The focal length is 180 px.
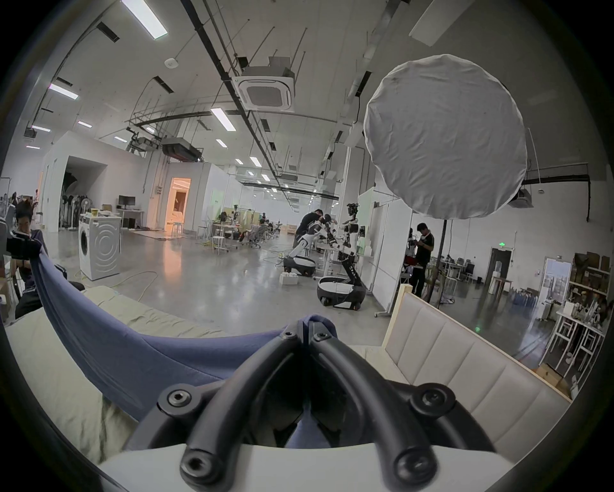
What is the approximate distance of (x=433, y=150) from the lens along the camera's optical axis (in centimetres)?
62.1

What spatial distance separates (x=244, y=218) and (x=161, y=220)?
12.007ft

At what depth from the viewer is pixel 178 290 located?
2.061 metres

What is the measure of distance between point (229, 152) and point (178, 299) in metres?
6.871

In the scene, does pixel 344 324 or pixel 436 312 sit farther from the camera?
pixel 344 324

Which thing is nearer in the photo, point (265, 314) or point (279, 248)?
point (265, 314)

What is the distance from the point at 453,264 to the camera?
22.029ft

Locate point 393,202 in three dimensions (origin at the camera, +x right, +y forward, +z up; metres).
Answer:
(1.508, 2.885, 0.769)

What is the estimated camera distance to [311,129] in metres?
5.850

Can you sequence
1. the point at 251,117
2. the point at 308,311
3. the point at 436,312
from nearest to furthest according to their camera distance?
the point at 436,312 < the point at 308,311 < the point at 251,117

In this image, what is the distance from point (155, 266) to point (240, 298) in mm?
1919

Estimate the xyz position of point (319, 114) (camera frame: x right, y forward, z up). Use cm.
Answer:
(41.1, 507.8, 442.0)

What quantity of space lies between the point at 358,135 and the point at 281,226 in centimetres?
446.5

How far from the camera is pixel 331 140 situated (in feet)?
19.787

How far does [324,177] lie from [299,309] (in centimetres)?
600.2

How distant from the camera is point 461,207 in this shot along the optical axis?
0.680 m

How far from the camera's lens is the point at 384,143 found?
75.5 centimetres

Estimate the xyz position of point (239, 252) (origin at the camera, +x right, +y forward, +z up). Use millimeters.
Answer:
(-2032, 5156, -174)

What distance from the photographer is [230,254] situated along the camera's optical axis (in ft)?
15.656

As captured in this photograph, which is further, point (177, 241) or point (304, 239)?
point (177, 241)

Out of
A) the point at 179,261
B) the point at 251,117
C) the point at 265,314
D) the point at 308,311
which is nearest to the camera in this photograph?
the point at 265,314

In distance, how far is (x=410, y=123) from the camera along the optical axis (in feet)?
1.993

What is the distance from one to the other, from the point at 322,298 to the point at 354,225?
113.0 cm
